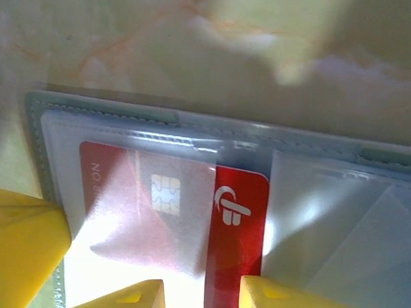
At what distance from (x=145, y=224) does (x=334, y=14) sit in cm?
7.1

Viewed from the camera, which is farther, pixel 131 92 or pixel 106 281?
pixel 106 281

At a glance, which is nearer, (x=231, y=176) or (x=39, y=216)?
(x=231, y=176)

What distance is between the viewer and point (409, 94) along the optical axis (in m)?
0.068

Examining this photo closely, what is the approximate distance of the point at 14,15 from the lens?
0.354 ft

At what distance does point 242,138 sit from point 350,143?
23 mm

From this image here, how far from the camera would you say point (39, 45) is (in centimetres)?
10.7

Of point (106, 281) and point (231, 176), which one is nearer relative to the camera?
point (231, 176)

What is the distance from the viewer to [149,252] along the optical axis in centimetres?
10.3

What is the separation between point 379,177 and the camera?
7.0 cm

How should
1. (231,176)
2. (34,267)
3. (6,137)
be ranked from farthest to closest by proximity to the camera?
(6,137) > (34,267) > (231,176)

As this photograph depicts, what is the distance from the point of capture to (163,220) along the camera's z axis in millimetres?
96

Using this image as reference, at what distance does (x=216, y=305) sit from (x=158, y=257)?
0.022 m

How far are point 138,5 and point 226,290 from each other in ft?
0.255

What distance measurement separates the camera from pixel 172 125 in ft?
0.297

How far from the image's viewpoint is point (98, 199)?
0.106m

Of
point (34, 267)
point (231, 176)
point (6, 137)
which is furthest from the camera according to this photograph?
point (6, 137)

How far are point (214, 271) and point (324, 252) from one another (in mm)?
30

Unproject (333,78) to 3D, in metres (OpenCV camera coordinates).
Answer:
(0.026, -0.016, 0.073)

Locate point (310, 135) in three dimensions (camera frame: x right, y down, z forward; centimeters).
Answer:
(2.3, -0.4, 7.7)

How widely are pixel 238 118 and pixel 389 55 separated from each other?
3.4cm

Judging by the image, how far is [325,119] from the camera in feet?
0.249

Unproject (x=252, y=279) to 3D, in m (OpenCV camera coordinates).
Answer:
(0.012, 0.031, 0.087)
